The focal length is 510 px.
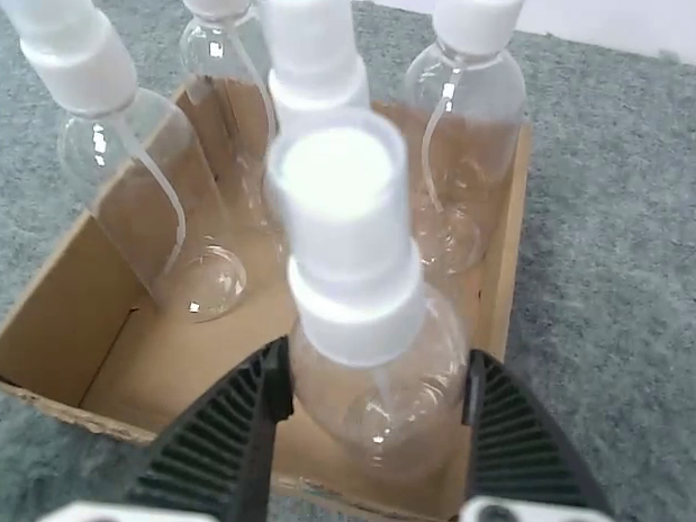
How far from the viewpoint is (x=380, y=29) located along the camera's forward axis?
0.343 m

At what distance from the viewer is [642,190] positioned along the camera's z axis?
0.259 meters

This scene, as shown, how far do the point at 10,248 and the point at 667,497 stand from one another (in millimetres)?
301

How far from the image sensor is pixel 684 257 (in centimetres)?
23.6

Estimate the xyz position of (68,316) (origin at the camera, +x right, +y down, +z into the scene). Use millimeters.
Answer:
(-104, 21, 191)

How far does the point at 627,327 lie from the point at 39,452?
24.3 centimetres

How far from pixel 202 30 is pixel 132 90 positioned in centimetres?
4.3

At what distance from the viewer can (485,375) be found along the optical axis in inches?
4.50

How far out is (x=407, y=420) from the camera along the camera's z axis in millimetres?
114

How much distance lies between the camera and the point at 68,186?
27.3cm

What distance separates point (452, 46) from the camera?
0.155m

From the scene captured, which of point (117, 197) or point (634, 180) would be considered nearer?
point (117, 197)

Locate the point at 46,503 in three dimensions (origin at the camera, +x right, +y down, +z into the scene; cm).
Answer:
(-10.9, 8.8, 18.5)

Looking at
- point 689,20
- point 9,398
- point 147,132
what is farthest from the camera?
point 689,20

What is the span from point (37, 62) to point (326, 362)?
0.103 m

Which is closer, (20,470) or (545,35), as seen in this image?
(20,470)

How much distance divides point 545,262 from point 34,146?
0.928 feet

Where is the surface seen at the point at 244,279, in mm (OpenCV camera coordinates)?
(-48, 9, 239)

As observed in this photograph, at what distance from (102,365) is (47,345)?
0.036 metres

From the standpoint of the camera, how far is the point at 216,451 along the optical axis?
0.303 ft

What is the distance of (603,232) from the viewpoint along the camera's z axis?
246mm

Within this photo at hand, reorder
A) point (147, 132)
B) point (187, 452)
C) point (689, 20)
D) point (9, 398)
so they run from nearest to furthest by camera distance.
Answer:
point (187, 452) → point (147, 132) → point (9, 398) → point (689, 20)

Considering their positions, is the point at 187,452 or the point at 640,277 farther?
the point at 640,277
